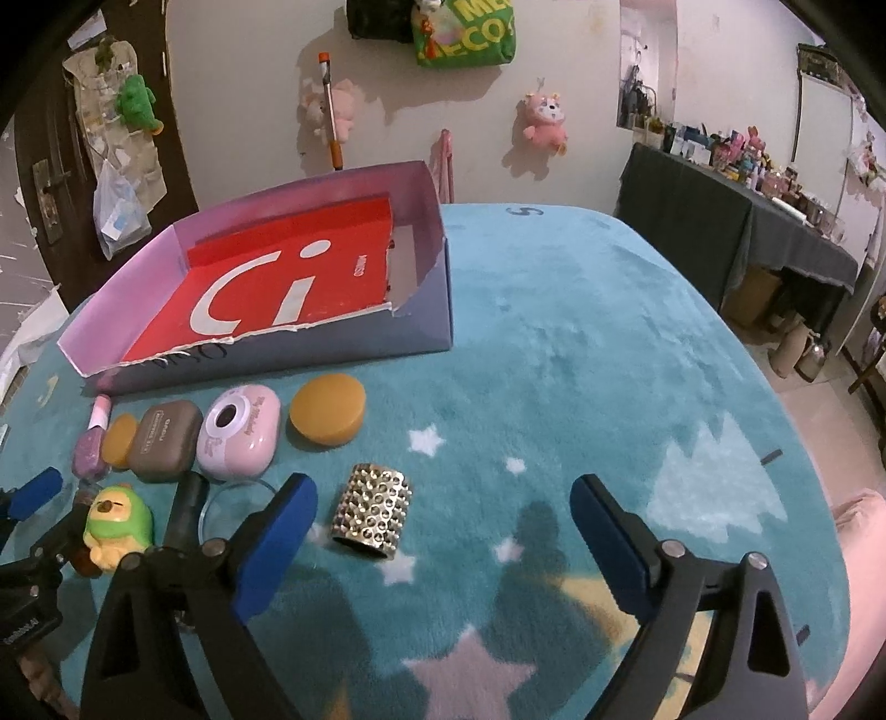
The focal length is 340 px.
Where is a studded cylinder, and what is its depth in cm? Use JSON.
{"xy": [374, 512], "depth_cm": 10.7}
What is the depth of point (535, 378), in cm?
17.4
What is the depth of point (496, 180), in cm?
112.8
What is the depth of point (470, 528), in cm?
12.3
